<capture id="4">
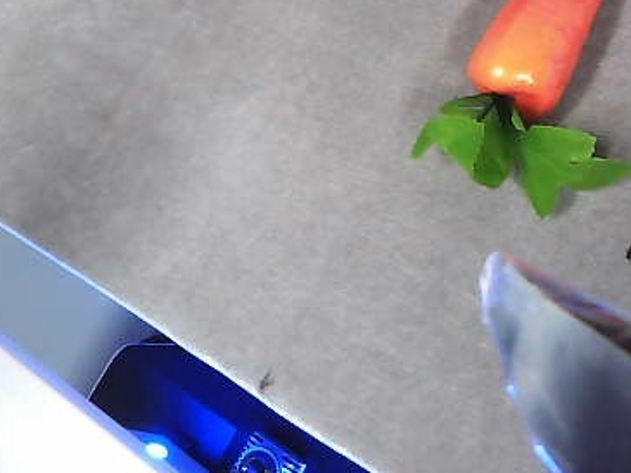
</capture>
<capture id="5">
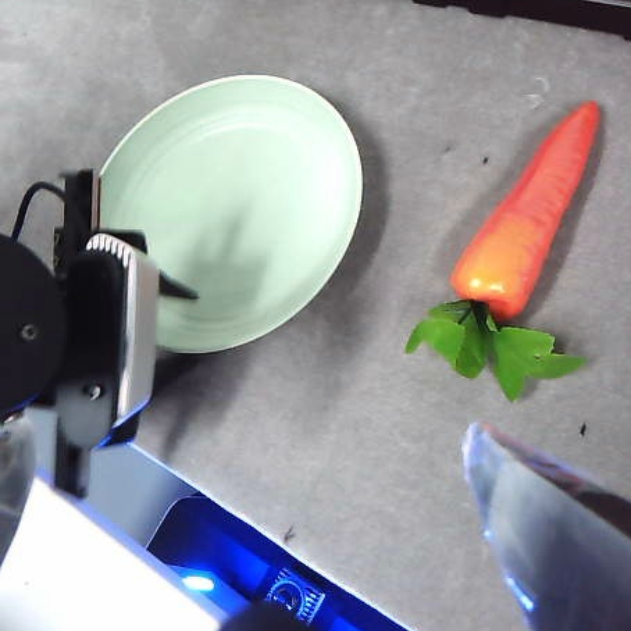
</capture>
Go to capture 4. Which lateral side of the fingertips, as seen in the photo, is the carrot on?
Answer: right
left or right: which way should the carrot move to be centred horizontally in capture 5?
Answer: left
